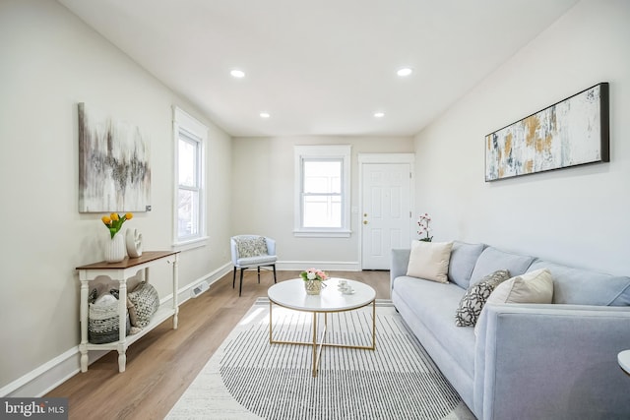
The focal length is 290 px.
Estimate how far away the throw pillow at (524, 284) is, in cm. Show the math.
Opposite edges: (488, 297), (553, 297)
Physical size ≈ 35.4 cm
Size in the image = 553 - 488 = 65 px
Depth = focal length · physical size / size in the image = 290 · 35.4 / 65 = 157.9 cm
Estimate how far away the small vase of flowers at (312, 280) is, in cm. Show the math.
Opposite edges: (300, 277), (327, 277)
Physical size ≈ 22.6 cm
Size in the image = 327 - 300 = 27 px
Depth = focal length · physical size / size in the image = 290 · 22.6 / 27 = 242.7 cm
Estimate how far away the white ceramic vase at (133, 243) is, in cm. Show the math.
Opposite edges: (133, 228), (134, 258)
Physical size ≈ 24.2 cm
Size in the image = √((134 - 133)² + (258 - 228)²) = 30 px
Depth = focal length · physical size / size in the image = 290 · 24.2 / 30 = 233.9 cm
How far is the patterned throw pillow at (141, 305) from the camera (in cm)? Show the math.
Opposite edges: (141, 281), (141, 329)
Physical size ≈ 39.0 cm
Size in the image = 329 - 281 = 48 px
Depth = focal length · physical size / size in the image = 290 · 39.0 / 48 = 235.6 cm
